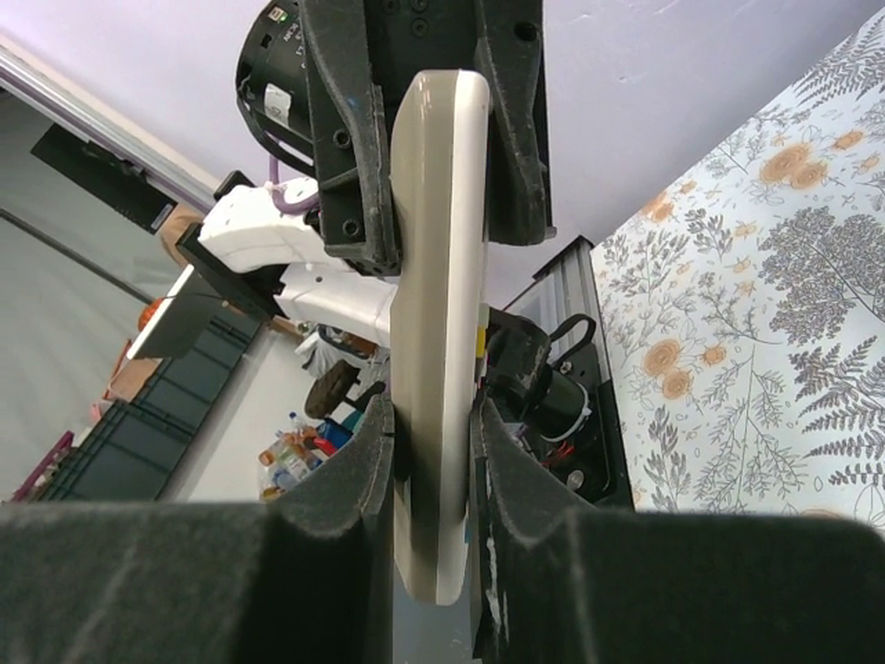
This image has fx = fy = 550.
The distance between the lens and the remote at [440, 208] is 11 centimeters.
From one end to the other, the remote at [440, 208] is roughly 12 centimeters.
